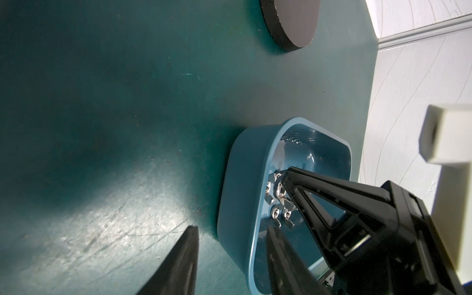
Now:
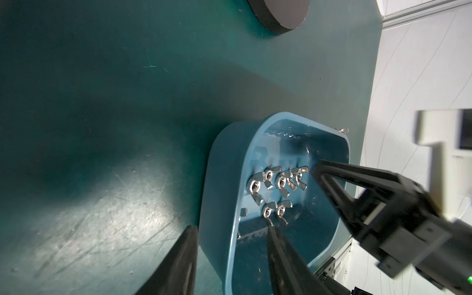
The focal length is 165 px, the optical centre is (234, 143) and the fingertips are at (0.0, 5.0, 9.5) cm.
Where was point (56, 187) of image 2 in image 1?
[108, 172]
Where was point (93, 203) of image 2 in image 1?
[134, 189]
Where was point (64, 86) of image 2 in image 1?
[123, 87]
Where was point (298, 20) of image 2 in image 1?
[307, 40]
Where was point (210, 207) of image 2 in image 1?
[229, 202]
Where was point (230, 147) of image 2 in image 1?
[252, 146]
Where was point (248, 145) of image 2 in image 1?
[270, 146]
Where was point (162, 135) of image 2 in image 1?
[192, 134]
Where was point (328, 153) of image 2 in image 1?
[331, 159]
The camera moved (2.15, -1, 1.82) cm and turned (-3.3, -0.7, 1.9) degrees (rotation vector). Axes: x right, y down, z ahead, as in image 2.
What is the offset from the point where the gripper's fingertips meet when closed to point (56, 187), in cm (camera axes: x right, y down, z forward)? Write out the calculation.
Same point in image 1: (108, 172)
Lens distortion: small
With the camera's turn undone = (108, 172) rotated by (3.3, 0.7, -1.9) degrees = (113, 166)
Disparity in x = 113 - 56 = 57 px
Pixels from centre = 113 - 234 = -121 px
Depth = (focal length * move right - pixels from centre * move ahead) / disparity = (165 * 2.15 - (-121) * 1.82) / 57 = (354.75 - (-220.22)) / 57 = 574.97 / 57 = 10.1 cm
Right of the camera: about -10.9 cm
Down from the camera: about 2.5 cm
Offset = (right, down, depth) - fingertips = (-10.9, 2.5, 10.1) - (0.0, 5.0, 9.5) = (-10.9, -2.5, 0.6) cm
If I closed now, would that point be between the fingertips? no
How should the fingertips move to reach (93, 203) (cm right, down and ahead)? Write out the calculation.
Same point in image 1: (134, 189)
Lens distortion: small
With the camera's turn undone = (134, 189) rotated by (3.3, 0.7, -1.9) degrees = (140, 182)
Disparity in x = 140 - 93 = 47 px
Pixels from centre = 140 - 234 = -94 px
Depth = (focal length * move right - pixels from centre * move ahead) / disparity = (165 * 2.15 - (-94) * 1.82) / 47 = (354.75 - (-171.08)) / 47 = 525.83 / 47 = 11.2 cm
Right of the camera: about -9.6 cm
Down from the camera: about 3.8 cm
Offset = (right, down, depth) - fingertips = (-9.6, 3.8, 11.2) - (0.0, 5.0, 9.5) = (-9.6, -1.2, 1.7) cm
If I closed now, would that point be between the fingertips? no
